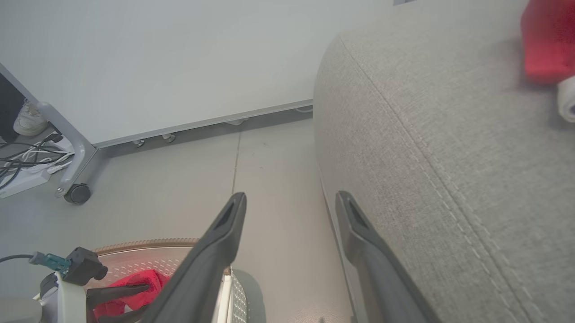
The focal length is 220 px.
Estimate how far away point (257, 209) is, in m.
0.534
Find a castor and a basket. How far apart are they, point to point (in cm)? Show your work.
Castor: at (77, 194), depth: about 62.5 cm
Basket: at (148, 244), depth: about 33.9 cm
Difference across the image: about 40.3 cm
Depth difference = 62.5 - 33.9 = 28.6 cm
Straight-line distance = sqrt(difference across the image^2 + depth difference^2) = sqrt(40.3^2 + 28.6^2) = 49.4 cm
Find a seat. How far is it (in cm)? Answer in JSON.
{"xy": [426, 157], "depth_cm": 13.0}
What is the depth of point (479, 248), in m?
0.096
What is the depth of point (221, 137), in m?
0.744
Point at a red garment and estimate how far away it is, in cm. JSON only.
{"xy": [135, 282], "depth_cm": 33.8}
